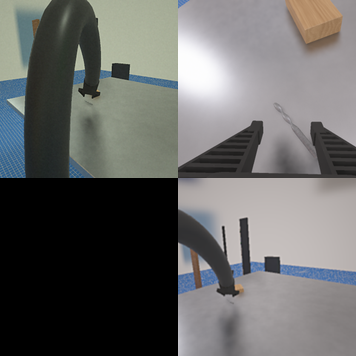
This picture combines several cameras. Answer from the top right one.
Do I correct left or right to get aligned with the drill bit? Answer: Right
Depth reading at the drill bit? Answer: 15.9 cm
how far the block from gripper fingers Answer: 15.6 cm
